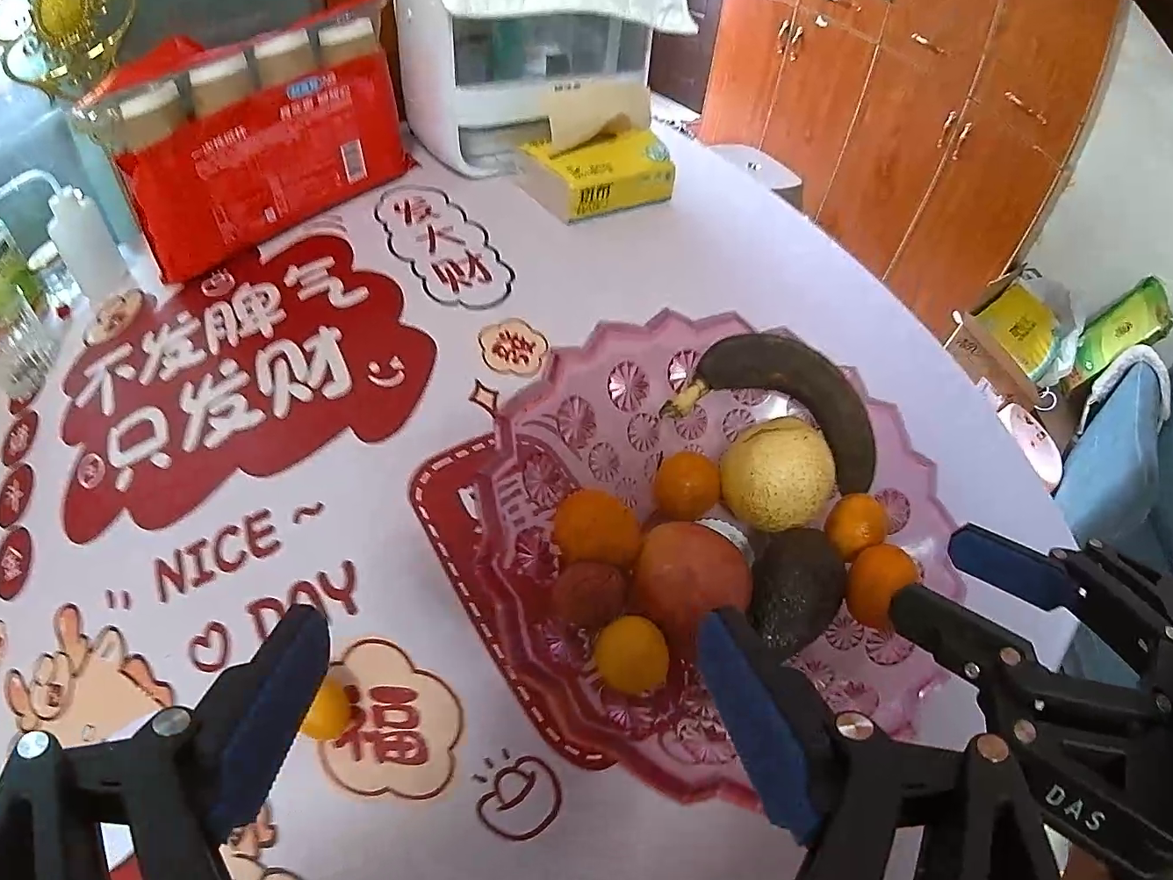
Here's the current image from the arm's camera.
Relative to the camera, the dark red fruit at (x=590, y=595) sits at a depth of 9.1 inches.
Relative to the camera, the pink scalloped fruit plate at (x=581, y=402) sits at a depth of 11.9 inches.
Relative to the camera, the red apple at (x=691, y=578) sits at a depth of 9.1 inches.
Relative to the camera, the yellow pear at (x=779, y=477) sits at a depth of 9.9 inches.
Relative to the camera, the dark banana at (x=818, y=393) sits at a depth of 11.0 inches.
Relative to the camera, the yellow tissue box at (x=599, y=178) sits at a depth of 17.5 inches.
